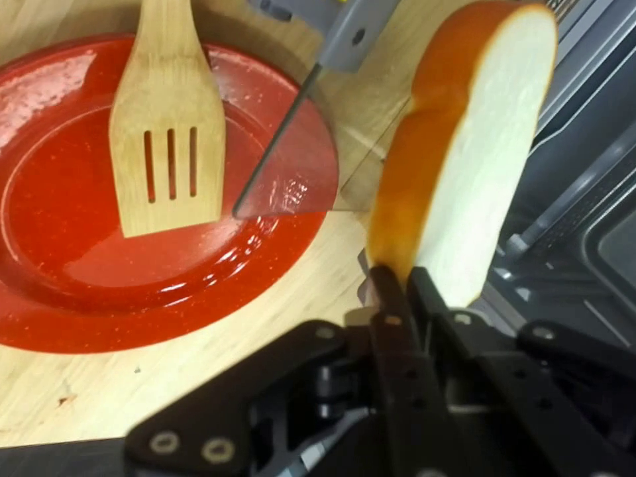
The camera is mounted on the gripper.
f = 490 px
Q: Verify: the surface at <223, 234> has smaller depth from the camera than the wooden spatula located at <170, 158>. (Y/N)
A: N.
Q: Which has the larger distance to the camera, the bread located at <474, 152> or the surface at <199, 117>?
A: The surface at <199, 117>.
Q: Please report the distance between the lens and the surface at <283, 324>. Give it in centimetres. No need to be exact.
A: 53 cm.
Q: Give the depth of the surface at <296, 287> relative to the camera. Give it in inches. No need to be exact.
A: 19 in.
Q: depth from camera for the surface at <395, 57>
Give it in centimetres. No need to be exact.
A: 32 cm.
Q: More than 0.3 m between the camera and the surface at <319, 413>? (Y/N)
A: N.
